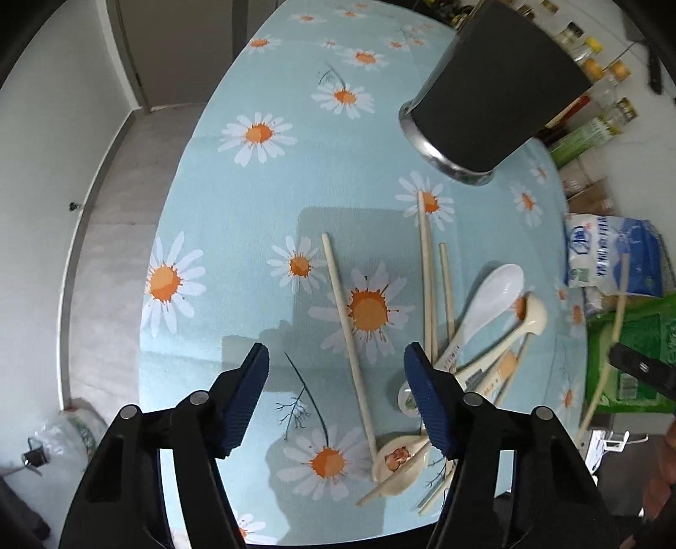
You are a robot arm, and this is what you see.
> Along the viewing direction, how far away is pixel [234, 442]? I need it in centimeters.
7
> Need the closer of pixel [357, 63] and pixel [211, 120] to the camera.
pixel [211, 120]
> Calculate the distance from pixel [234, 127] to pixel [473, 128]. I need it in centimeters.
20
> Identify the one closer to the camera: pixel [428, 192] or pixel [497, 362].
pixel [497, 362]
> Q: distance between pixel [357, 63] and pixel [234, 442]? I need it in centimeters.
36
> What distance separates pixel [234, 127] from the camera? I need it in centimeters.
18
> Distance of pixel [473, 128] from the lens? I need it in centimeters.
16
